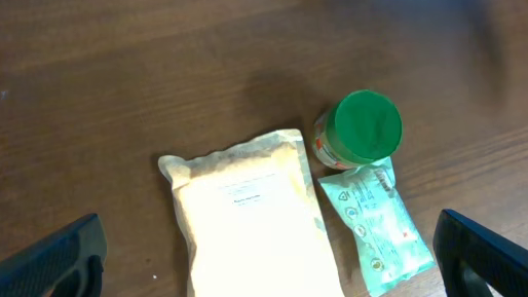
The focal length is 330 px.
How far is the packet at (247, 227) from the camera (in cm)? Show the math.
Real size ≈ 13.3 cm
Endpoints: (187, 241), (319, 211)
Size in the image = √((319 - 187)² + (241 - 211)²) = 135 px
Distance = focal length · real size / size in the image = 330 · 13.3 / 135 = 32.5 cm
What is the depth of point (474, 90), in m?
0.426
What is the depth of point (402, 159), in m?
0.386
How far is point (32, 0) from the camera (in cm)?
37.0
